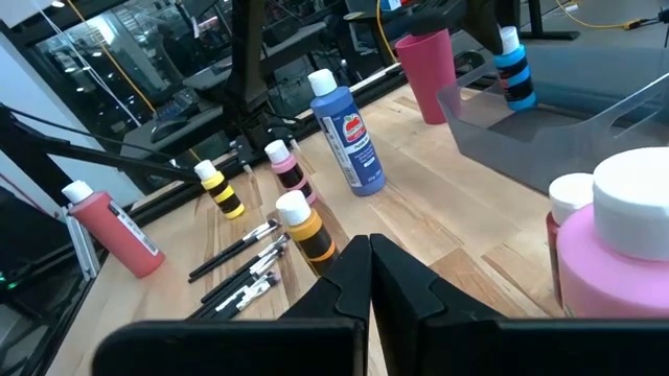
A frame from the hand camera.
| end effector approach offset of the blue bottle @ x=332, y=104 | 29.8 cm |
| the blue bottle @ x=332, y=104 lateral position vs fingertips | left by 2.2 cm |
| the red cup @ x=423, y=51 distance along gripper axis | 40.9 cm |
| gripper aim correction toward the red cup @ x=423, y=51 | right by 10.1 cm and up by 7.0 cm |
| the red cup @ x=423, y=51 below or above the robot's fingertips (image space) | above |
